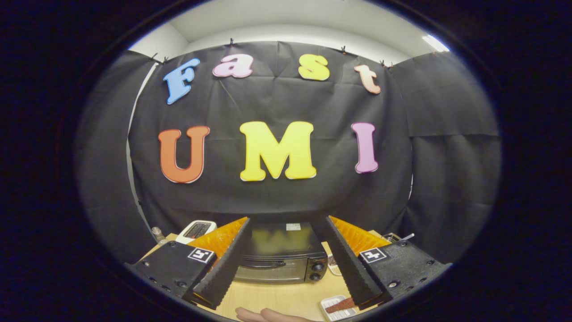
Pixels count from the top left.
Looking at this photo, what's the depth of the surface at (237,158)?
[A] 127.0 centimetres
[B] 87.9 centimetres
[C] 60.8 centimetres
[C] 60.8 centimetres
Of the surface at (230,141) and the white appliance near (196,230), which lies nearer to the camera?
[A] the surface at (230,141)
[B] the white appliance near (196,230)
[B] the white appliance near (196,230)
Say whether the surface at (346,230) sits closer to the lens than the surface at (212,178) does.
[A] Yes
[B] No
[A] Yes
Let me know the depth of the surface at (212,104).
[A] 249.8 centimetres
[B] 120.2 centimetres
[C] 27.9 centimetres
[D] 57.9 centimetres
[D] 57.9 centimetres
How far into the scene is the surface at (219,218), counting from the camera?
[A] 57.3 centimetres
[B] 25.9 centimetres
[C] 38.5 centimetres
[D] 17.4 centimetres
[A] 57.3 centimetres
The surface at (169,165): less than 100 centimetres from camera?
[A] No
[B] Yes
[B] Yes
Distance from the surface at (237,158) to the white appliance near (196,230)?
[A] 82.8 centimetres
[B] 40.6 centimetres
[B] 40.6 centimetres
